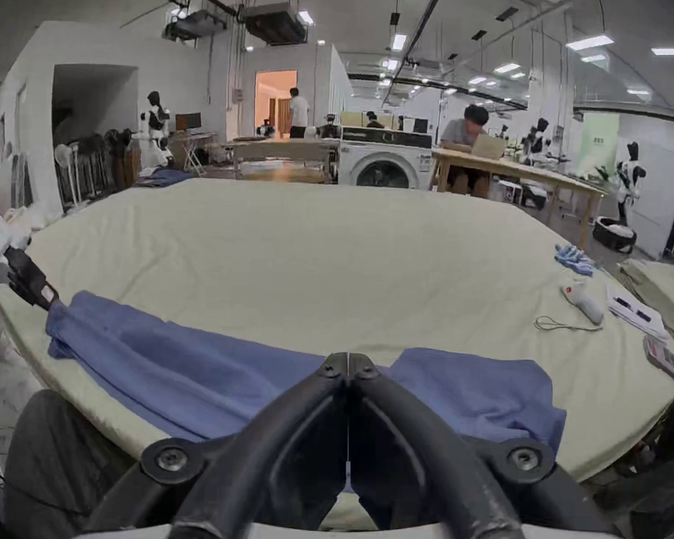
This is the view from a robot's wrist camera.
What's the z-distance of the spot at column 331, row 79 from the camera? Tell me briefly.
5.21 m from the camera.

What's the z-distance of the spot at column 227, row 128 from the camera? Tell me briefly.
5.15 m from the camera.

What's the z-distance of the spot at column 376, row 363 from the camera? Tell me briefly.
0.29 m from the camera.

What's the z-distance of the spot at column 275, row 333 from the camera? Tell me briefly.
0.33 m from the camera.

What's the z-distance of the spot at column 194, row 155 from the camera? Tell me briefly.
4.10 m from the camera.

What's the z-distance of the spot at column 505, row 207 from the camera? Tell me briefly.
1.00 m from the camera.

